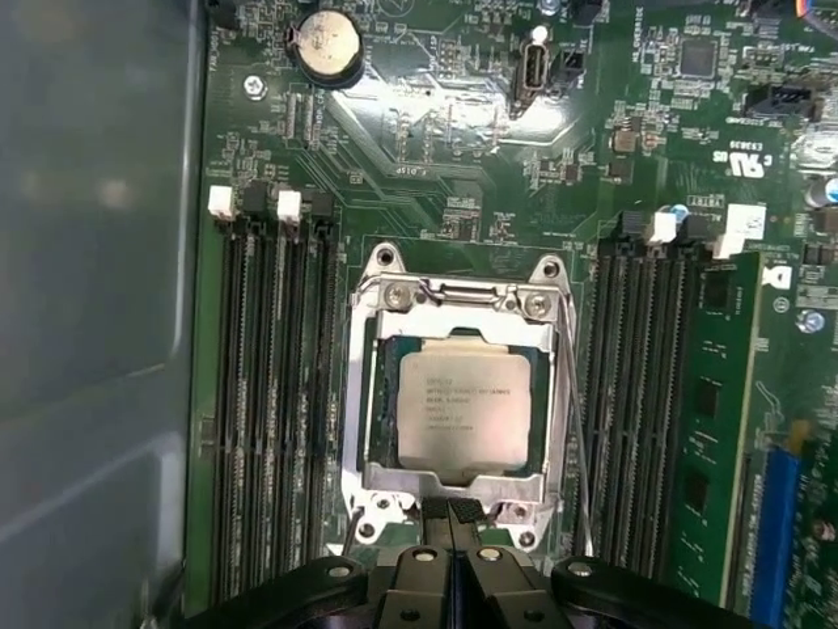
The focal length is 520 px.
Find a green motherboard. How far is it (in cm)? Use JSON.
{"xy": [444, 143], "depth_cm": 17.5}
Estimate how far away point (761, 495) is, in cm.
18.6
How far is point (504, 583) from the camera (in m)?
0.102
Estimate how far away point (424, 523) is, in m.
0.141
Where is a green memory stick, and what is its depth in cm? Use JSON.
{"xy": [712, 434], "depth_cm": 16.1}
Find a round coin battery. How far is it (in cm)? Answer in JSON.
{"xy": [326, 46], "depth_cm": 16.5}
